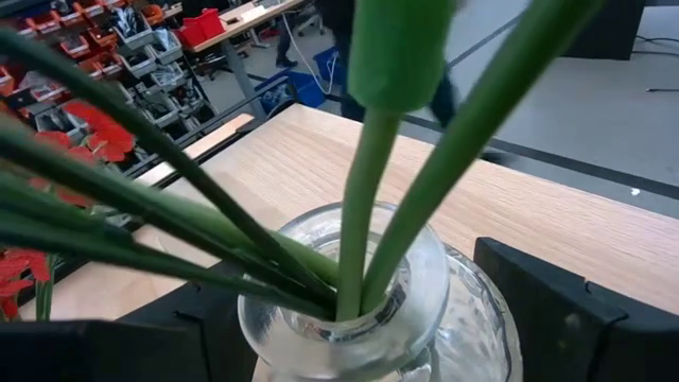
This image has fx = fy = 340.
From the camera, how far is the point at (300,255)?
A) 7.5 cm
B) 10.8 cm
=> A)
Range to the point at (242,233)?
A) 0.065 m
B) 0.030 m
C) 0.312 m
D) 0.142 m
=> A)
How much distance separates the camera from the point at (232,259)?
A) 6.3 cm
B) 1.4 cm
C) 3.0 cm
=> A)
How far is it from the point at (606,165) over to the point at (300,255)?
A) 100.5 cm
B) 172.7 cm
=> B)
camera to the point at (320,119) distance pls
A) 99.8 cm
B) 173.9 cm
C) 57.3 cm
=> C)
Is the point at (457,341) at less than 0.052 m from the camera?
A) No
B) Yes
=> A)
